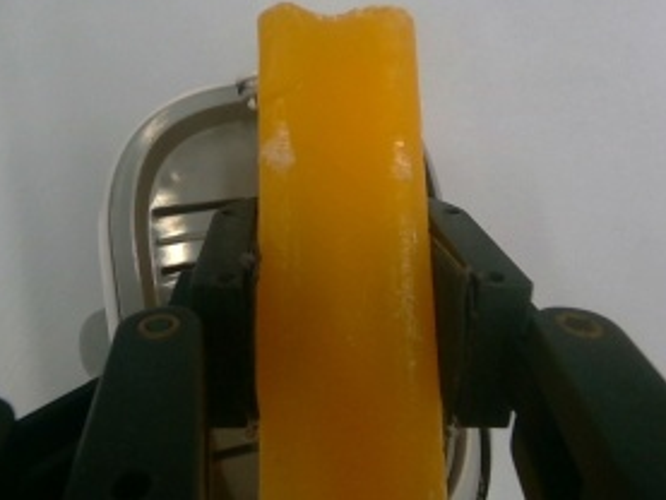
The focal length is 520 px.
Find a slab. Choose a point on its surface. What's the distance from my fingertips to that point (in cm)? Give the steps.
Where the fingertips would meet: pixel (333, 241), depth ~ 11.2 cm
Slab: pixel (340, 248), depth ~ 8.0 cm
Ahead = object depth - fingertip depth = 8.0 - 11.2 = -3.2 cm
Right of the fingertips ~ -0.1 cm
Down from the fingertips ~ -0.1 cm
Straight-line distance = sqrt(ahead**2 + right**2 + down**2) = sqrt((-3.2)**2 + (-0.1)**2 + (-0.1)**2) = 3.2 cm
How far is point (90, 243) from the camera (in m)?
0.179
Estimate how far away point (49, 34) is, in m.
0.193
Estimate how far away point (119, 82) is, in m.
0.190
